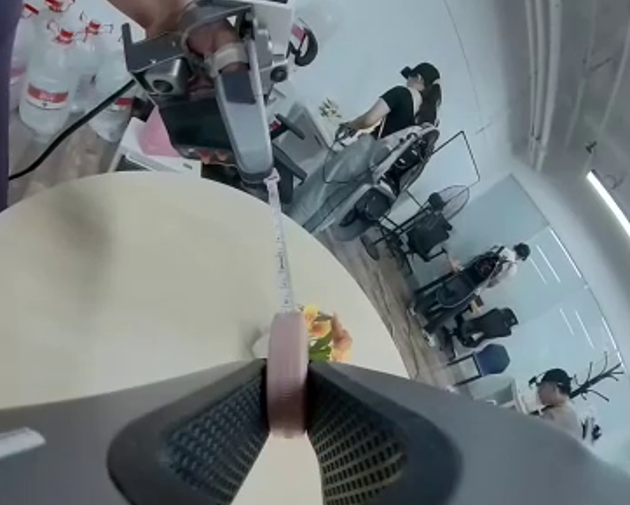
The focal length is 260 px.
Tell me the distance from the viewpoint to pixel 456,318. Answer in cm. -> approx. 362 centimeters
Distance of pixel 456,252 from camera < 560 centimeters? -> yep
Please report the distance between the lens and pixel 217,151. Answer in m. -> approx. 0.20 meters
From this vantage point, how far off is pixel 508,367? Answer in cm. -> approx. 328 centimeters
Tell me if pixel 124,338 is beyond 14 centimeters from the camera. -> yep
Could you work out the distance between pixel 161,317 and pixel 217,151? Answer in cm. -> approx. 23 centimeters
